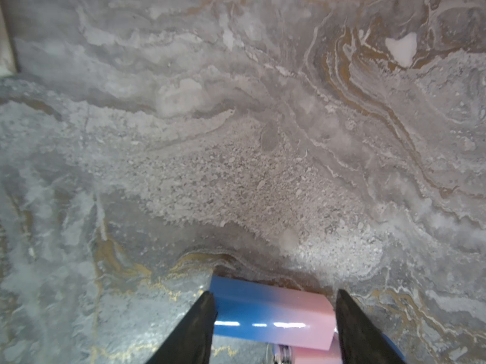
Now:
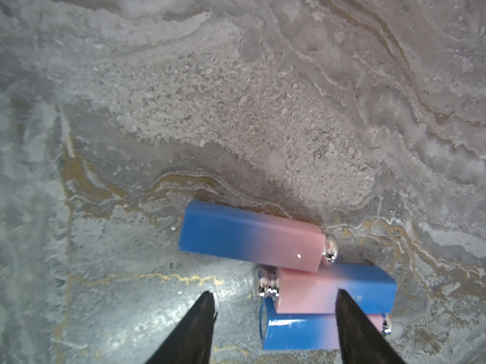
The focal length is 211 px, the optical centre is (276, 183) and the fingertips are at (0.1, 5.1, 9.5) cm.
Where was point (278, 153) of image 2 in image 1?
[292, 230]
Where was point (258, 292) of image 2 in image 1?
out of view
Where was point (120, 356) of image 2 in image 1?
out of view
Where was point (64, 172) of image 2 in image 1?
[96, 254]
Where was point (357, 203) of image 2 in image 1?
[366, 274]
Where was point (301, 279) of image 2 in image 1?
[314, 358]
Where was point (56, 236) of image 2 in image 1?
[84, 313]
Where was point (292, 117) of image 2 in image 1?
[306, 197]
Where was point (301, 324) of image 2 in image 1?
out of view
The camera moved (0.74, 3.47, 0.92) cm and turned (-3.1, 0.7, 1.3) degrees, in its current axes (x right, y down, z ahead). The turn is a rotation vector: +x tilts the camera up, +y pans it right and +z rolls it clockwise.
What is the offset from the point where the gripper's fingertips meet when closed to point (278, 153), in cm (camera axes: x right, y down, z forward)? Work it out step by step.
Same point in image 1: (292, 230)
Lens distortion: small
Corrected for the turn = (292, 230) rotated by (3.1, -0.7, -1.3) degrees = (290, 218)
Parallax in y = 218 - 153 = 65 px
Pixels from centre = 218 - 183 = 35 px
Depth = (focal length · move down - pixels from centre · move ahead) / parallax = (211 · 3.47 - 35 · 0.92) / 65 = (732.17 - 32.2) / 65 = 699.97 / 65 = 10.8 cm
Right of the camera = (x - centre x) · depth / focal length = (278 - 276) · 10.8 / 211 = 0.1 cm
Down from the camera = (y - centre y) · depth / focal length = (153 - 183) · 10.8 / 211 = -1.5 cm
From the fingertips = (right, down, depth) - fingertips = (0.1, -1.5, 10.8) - (0.1, 5.1, 9.5) = (0.0, -6.6, 1.3) cm
Between the fingers? no
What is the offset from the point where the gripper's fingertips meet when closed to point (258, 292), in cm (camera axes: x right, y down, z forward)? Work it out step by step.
Same point in image 1: out of view, so can't triangulate
Depth by eye ≈ 11.0 cm
Right of the camera ≈ -0.9 cm
Down from the camera ≈ 5.3 cm
From the fingertips = (right, down, depth) - fingertips = (-0.9, 5.3, 11.0) - (0.1, 5.1, 9.5) = (-1.0, 0.2, 1.5) cm
Between the fingers? maybe
